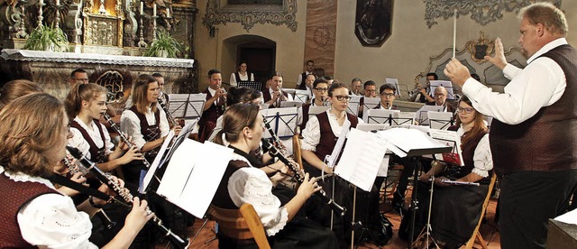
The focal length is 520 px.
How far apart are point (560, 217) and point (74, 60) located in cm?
734

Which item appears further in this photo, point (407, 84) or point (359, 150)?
point (407, 84)

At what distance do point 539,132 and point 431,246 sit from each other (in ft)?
6.54

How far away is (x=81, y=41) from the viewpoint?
29.8 feet

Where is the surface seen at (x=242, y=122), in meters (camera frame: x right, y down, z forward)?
(-0.27, -0.01, 3.00)

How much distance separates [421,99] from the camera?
981cm

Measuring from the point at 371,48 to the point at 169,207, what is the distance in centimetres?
861

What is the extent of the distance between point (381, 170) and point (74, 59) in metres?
5.15

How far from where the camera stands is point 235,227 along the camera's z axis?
8.69 ft

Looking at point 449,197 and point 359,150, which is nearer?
point 359,150

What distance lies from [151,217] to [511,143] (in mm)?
1784

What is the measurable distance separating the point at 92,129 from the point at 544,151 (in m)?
3.17

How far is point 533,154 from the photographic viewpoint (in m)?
2.57

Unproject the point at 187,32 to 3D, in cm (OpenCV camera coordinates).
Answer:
(-270, -246, 1398)

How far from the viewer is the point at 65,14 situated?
902 cm

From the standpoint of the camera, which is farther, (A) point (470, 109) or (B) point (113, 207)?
(A) point (470, 109)

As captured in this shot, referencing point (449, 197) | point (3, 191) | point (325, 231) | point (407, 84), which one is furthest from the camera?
point (407, 84)

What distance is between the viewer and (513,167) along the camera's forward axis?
2646 millimetres

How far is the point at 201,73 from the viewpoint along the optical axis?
14445 mm

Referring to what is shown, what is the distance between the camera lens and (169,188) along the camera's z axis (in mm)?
2510

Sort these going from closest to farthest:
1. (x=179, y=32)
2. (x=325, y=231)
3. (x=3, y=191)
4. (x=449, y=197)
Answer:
1. (x=3, y=191)
2. (x=325, y=231)
3. (x=449, y=197)
4. (x=179, y=32)

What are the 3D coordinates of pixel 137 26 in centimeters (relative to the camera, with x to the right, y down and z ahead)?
(-296, -192, 1029)

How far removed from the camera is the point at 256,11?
538 inches
